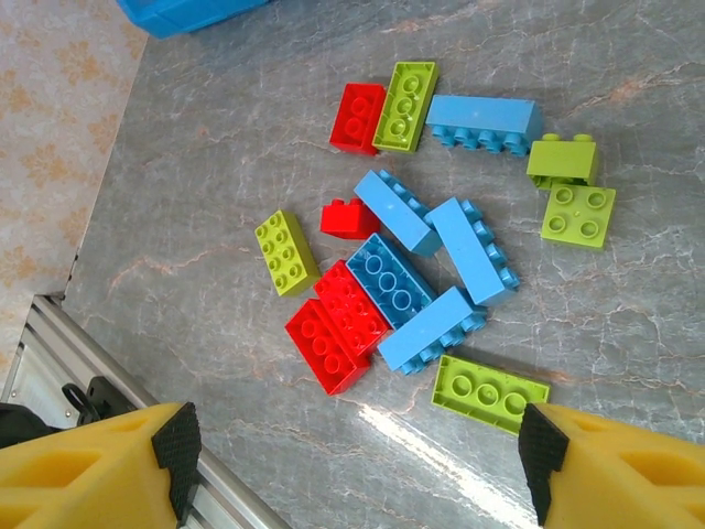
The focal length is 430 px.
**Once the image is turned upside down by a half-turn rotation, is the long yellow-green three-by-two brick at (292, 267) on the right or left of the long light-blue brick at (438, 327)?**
right

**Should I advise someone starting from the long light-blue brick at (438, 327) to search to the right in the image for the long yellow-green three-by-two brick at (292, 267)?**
no

